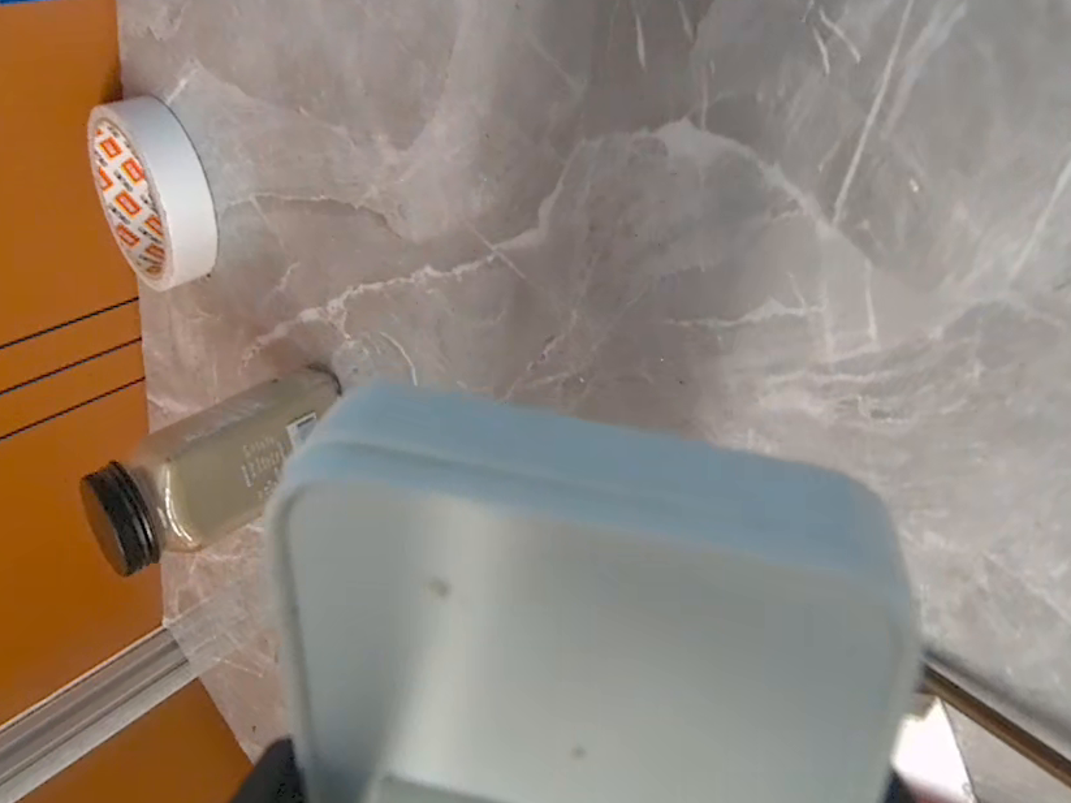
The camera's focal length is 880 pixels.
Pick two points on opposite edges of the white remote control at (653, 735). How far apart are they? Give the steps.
Actual size: about 5.3 cm
Endpoints: (294, 735), (894, 735)
Apparent size = 894 - 294 = 600 px
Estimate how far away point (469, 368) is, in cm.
32.6
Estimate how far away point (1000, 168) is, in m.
0.173
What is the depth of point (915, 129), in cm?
18.2
